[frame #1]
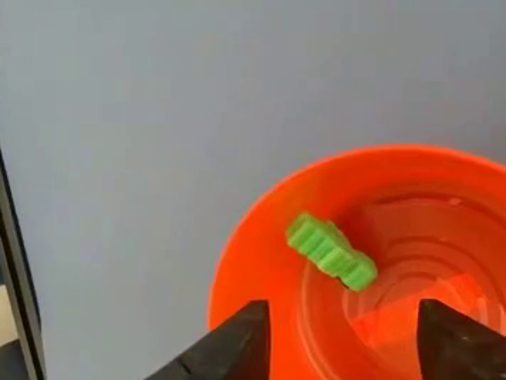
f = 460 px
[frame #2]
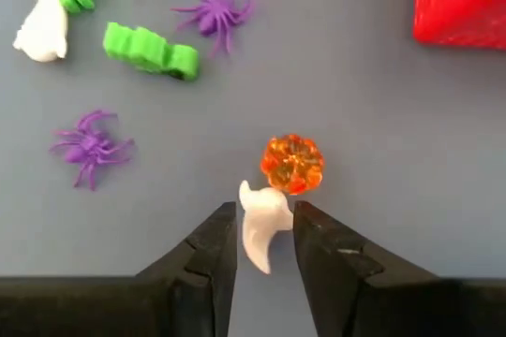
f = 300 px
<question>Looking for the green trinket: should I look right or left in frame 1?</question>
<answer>right</answer>
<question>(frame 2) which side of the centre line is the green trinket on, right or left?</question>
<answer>left</answer>
